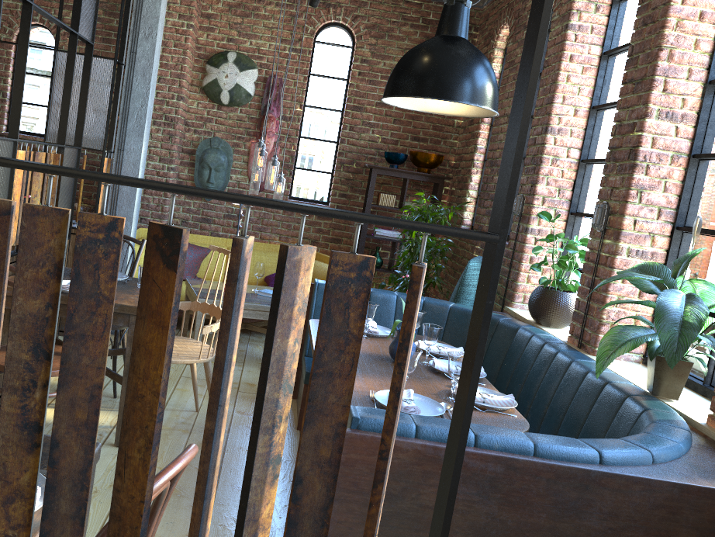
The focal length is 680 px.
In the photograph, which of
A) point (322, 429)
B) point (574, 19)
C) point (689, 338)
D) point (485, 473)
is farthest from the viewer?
point (574, 19)

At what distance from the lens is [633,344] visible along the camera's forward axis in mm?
2730

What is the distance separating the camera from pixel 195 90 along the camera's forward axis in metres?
6.51

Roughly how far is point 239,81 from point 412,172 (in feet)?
6.11

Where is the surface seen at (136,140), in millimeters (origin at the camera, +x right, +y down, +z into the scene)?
(-1690, -984, 5070)

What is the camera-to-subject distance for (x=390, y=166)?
6520 mm

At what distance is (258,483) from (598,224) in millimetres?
2986

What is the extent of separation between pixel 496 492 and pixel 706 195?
2027mm

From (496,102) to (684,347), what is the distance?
1.23 m

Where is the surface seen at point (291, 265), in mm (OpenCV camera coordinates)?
(-86, -3, 876)

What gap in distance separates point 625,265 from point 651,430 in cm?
124

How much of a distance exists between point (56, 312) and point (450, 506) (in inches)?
22.9

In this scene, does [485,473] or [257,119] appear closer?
[485,473]

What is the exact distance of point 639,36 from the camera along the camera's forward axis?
3.53 metres

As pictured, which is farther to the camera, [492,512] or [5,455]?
[492,512]

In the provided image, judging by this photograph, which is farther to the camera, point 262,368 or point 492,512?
point 492,512

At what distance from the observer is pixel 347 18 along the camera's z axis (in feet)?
21.6

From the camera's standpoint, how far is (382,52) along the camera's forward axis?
6.65m

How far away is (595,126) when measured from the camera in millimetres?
4562

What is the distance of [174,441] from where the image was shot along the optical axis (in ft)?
11.5

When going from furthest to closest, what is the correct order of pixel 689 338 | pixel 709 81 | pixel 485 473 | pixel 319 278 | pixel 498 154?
pixel 319 278, pixel 498 154, pixel 709 81, pixel 689 338, pixel 485 473

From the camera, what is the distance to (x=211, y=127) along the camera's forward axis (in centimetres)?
658

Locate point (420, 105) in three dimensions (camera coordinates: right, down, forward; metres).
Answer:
(0.30, -0.80, 3.38)
